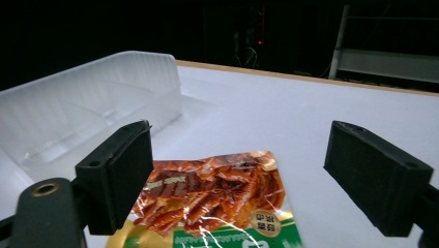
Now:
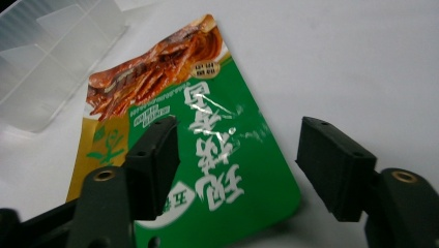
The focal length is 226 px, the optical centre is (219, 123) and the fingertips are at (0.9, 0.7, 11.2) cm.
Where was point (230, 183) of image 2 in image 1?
out of view
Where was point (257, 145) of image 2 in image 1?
out of view
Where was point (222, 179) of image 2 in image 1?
out of view
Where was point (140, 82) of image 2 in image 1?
[192, 201]
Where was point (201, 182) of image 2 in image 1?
out of view
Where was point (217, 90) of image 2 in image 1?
out of view
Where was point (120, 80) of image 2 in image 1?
[168, 183]
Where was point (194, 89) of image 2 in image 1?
[254, 246]
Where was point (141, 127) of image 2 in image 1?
out of view
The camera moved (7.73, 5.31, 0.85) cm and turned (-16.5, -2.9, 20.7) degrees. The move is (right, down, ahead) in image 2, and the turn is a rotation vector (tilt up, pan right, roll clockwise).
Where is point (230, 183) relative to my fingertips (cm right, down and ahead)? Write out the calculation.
Match in image 1: out of view, so can't triangulate
Depth ≈ 12.6 cm
Right of the camera = (x − centre x) × depth / focal length = (230 − 219) × 12.6 / 226 = 0.6 cm
Down from the camera = (y − centre y) × depth / focal length = (183 − 123) × 12.6 / 226 = 3.3 cm
From the fingertips = (right, down, depth) − fingertips = (0.6, 3.3, 12.6) − (0.9, 0.7, 11.2) = (-0.3, 2.6, 1.4) cm
Between the fingers? no
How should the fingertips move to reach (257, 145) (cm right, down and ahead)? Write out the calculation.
Match in image 1: out of view, so can't triangulate
Depth ≈ 13.4 cm
Right of the camera = (x − centre x) × depth / focal length = (257 − 219) × 13.4 / 226 = 2.3 cm
Down from the camera = (y − centre y) × depth / focal length = (145 − 123) × 13.4 / 226 = 1.3 cm
From the fingertips = (right, down, depth) − fingertips = (2.3, 1.3, 13.4) − (0.9, 0.7, 11.2) = (1.4, 0.6, 2.2) cm
Between the fingers? no
